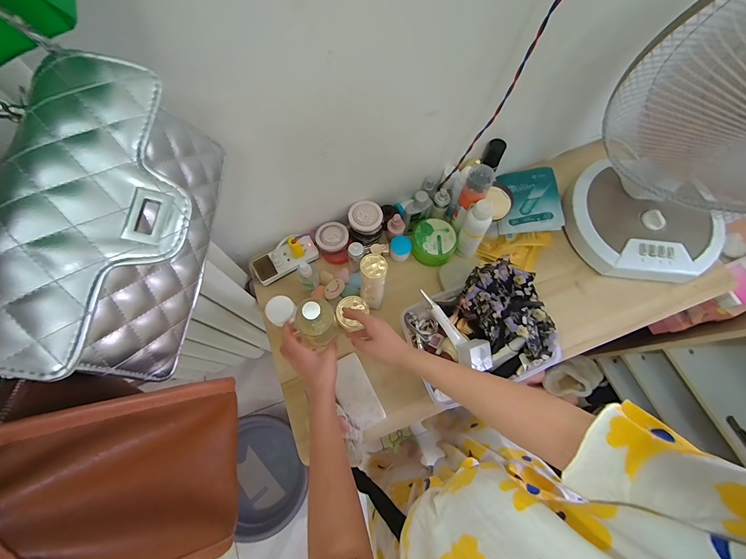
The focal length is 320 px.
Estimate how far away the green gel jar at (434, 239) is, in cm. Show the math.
Edge pixels: (433, 218), (433, 266)
Actual size ~ 11.0 cm
Apparent size = 266 - 218 = 48 px
Distance from the camera = focal length * actual size / apparent size = 320 * 11.0 / 48 = 73.3 cm
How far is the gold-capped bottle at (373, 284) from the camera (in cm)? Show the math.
Edge pixels: (373, 253), (373, 309)
Actual size ~ 10.5 cm
Apparent size = 309 - 253 = 56 px
Distance from the camera = focal length * actual size / apparent size = 320 * 10.5 / 56 = 60.0 cm
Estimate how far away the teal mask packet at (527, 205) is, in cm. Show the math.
Edge pixels: (498, 223), (564, 222)
Actual size ~ 15.7 cm
Apparent size = sqrt((564 - 498)**2 + (223 - 222)**2) = 66 px
Distance from the camera = focal length * actual size / apparent size = 320 * 15.7 / 66 = 76.1 cm
